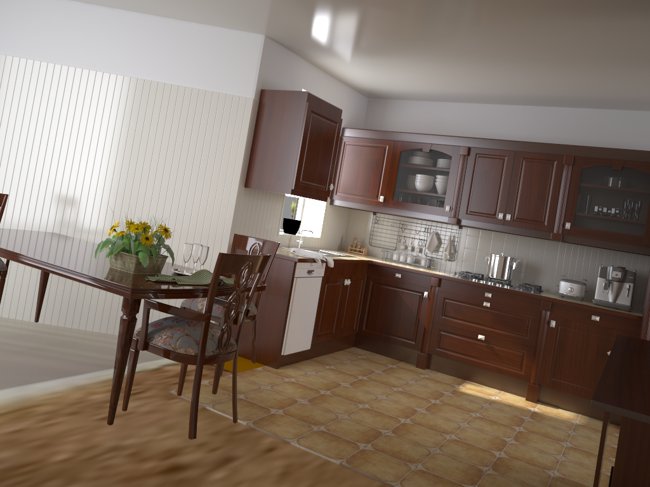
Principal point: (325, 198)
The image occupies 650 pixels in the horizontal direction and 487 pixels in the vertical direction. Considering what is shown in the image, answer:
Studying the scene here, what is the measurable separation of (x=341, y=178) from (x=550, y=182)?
75.3 inches

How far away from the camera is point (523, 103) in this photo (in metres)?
5.09

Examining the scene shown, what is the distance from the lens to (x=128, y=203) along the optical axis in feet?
14.0

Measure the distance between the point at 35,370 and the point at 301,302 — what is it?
5.81ft

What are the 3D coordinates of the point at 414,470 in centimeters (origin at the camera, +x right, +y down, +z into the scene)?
(43, 132, 272)

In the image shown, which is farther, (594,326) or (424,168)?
(424,168)

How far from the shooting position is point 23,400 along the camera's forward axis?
2.79m

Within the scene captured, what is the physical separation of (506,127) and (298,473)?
377 centimetres

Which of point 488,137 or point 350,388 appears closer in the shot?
point 350,388

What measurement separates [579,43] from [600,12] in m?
0.48

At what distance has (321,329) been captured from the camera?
14.8ft

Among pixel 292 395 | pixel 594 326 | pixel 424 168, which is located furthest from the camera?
pixel 424 168

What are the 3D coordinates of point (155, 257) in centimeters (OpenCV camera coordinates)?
(-75, 26, 250)

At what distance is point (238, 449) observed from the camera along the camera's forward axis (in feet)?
8.70

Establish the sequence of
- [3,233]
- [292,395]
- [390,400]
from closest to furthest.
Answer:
[3,233], [292,395], [390,400]

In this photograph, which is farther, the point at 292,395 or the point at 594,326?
the point at 594,326

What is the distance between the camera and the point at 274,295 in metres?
4.10

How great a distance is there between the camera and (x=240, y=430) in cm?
287

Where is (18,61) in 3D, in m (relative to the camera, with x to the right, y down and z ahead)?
(-2.32, -1.04, 4.25)

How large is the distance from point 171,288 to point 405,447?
1.60 m

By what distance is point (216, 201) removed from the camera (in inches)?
169

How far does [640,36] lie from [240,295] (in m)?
2.65

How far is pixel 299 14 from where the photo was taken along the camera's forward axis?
3755 millimetres
